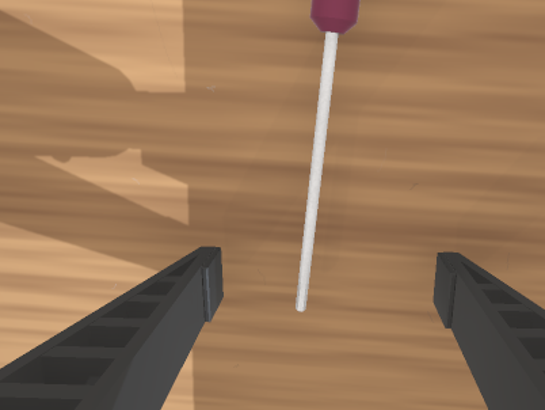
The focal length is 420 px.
The screwdriver is located 0.08m from the end effector's fingertips.
To center on the spot at pixel (438,407), the arm must translate right.
On the wrist cam picture, the spot at pixel (438,407) is away from where the fingers aim, vertically, by 0.05m down.
